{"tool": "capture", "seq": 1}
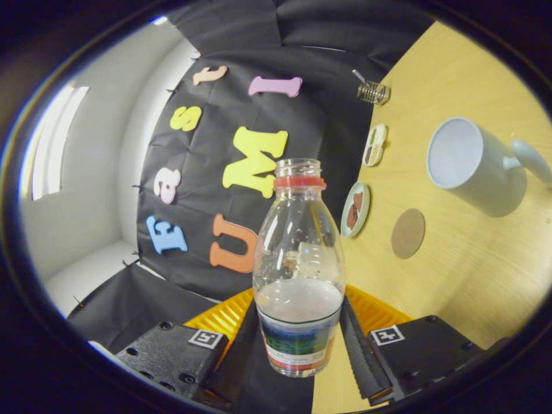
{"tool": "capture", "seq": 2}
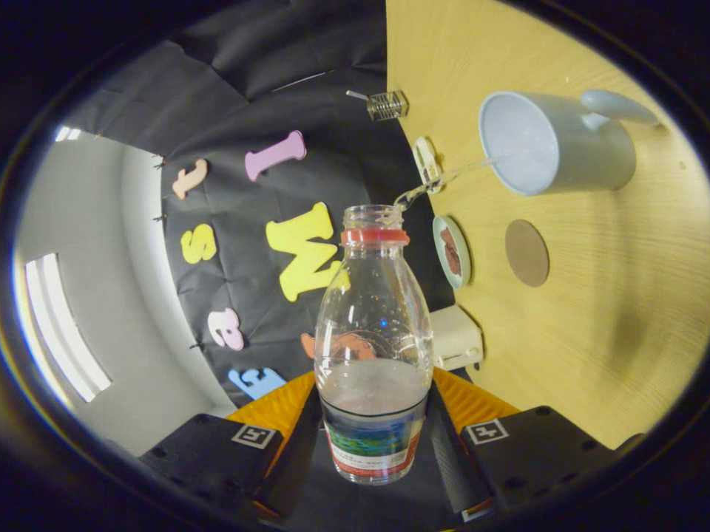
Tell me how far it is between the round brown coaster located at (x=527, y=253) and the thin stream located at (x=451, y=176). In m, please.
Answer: ~0.263 m.
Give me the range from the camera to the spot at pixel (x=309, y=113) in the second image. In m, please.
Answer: ~0.805 m.
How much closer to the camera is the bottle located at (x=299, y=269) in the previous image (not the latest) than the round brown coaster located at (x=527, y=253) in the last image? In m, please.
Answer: 0.146 m.
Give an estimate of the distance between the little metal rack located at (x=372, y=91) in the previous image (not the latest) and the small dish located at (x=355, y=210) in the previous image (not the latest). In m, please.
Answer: ~0.477 m.
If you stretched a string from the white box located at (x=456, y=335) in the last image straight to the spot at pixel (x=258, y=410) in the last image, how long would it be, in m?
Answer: ~0.503 m.
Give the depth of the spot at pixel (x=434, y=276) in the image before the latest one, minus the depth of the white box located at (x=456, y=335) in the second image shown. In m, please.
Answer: -0.334 m.
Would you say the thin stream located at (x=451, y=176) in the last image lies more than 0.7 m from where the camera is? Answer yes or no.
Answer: No.
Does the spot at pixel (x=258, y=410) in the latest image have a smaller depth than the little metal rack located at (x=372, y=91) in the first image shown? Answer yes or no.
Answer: Yes.
